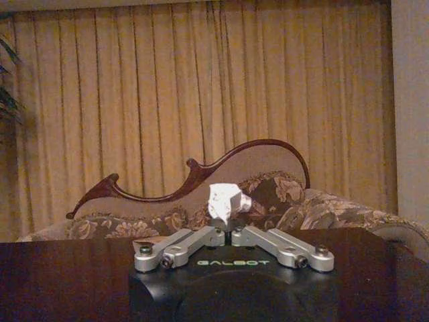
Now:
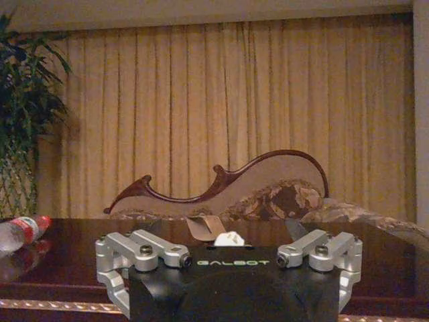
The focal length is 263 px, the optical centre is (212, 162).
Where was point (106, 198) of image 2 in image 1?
[71, 200]
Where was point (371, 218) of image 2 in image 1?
[358, 212]
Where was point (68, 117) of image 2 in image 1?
[21, 113]
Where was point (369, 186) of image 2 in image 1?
[350, 174]
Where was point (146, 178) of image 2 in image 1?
[113, 177]
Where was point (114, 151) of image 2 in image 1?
[77, 148]
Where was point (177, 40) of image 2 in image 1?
[141, 22]
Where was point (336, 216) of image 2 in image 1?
[320, 212]
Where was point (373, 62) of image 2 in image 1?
[350, 43]
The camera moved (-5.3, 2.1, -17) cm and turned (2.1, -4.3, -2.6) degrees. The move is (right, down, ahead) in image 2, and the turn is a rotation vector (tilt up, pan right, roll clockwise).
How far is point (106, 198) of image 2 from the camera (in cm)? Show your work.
In image 1: (71, 200)
Lens distortion: small
With the camera's turn undone = (71, 200) rotated by (-2.1, 4.3, 2.6) degrees = (93, 203)
Shift in x = 93 - 106 = -13 px
Pixels from centre = 93 - 212 = -119 px
Depth = (focal length * move right - pixels from centre * move ahead) / shift = (263 * (-5.3) - (-119) * (-17)) / (-13) = (-1393.9 - 2023) / (-13) = -3416.9 / (-13) = 262.8 cm
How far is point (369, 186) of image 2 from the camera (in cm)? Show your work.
In image 1: (350, 174)
Lens distortion: small
With the camera's turn undone = (350, 174) rotated by (-2.1, 4.3, 2.6) degrees = (376, 191)
Shift in x = 376 - 369 = 7 px, too small to triangulate
Depth: about 244.6 cm
